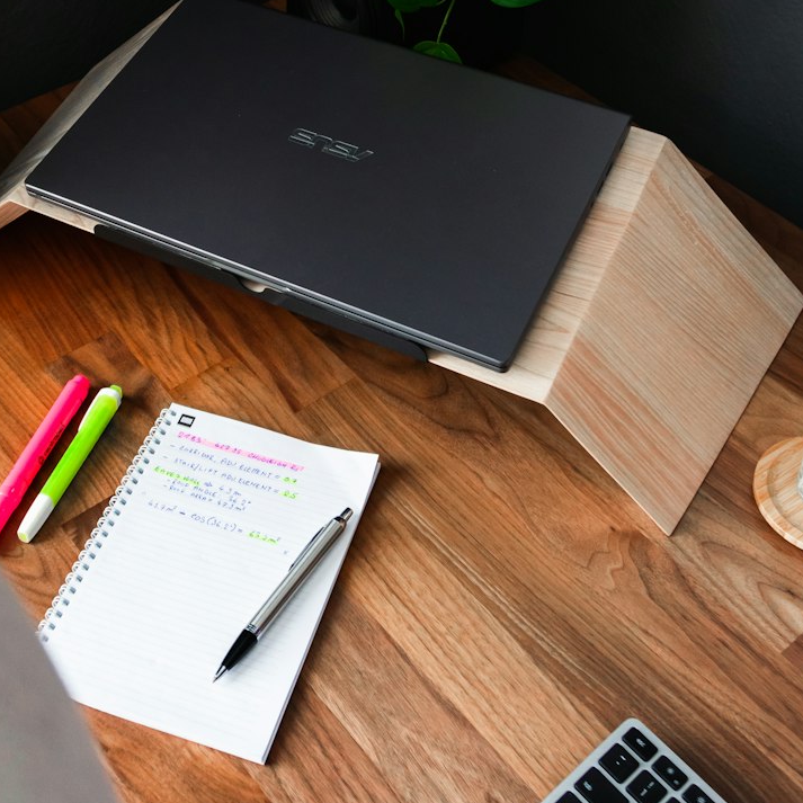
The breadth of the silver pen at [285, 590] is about 0.009 meters.
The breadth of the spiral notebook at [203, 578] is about 0.143 meters.
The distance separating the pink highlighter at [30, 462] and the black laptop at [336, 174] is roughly 0.266 meters.
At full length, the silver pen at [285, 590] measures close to 0.127 meters.
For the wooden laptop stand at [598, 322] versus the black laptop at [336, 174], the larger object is the wooden laptop stand.
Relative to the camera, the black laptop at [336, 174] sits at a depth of 1.245 meters.
